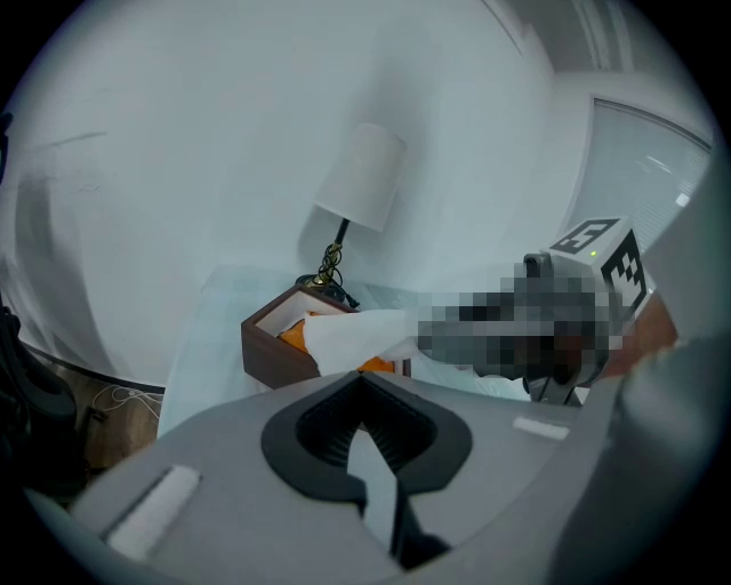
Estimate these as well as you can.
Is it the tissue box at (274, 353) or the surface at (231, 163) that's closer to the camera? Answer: The tissue box at (274, 353) is closest.
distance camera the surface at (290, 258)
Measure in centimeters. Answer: Roughly 44.1 centimeters from the viewpoint.
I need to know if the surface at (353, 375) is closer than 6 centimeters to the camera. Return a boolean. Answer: False
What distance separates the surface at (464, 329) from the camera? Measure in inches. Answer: About 4.5 inches.
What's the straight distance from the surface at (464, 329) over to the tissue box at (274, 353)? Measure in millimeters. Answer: 180 millimeters or so.
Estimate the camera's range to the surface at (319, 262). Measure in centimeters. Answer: Its depth is about 47.7 centimeters.
